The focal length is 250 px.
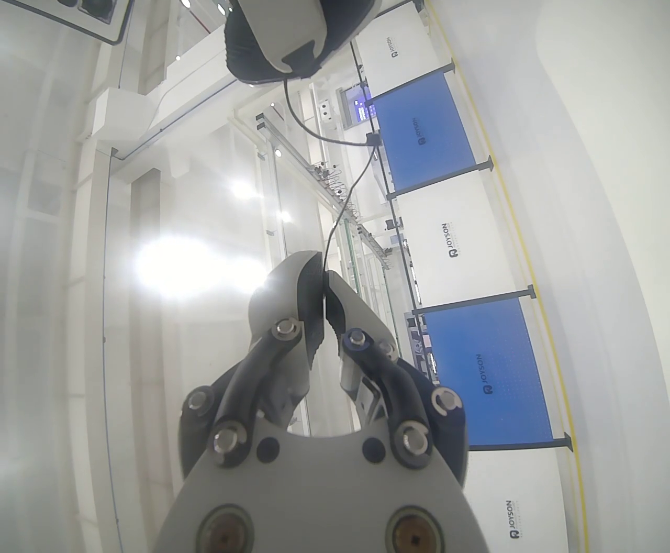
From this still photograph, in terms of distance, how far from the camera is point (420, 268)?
2835 mm

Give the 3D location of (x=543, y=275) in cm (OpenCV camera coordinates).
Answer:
(187.3, -0.3, 207.4)

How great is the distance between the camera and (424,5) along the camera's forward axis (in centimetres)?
295.6

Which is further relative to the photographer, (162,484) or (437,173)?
(162,484)

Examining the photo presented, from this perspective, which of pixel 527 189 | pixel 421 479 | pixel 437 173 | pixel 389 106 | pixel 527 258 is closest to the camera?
pixel 421 479

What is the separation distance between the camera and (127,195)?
15.073ft

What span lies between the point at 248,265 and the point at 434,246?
3091 mm

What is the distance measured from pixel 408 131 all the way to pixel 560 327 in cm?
260.5

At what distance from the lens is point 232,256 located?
438.9 cm

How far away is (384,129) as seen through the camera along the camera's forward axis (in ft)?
10.301

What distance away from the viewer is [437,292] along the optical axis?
2.738 m

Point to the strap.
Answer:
[349,194]

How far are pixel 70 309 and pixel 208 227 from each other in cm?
238.5

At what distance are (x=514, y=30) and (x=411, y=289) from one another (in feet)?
7.617

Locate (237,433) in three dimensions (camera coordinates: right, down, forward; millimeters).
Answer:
(-22, 39, 61)

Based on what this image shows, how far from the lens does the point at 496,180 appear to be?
260.5cm

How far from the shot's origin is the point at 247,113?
14.320ft

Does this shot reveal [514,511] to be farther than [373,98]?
No
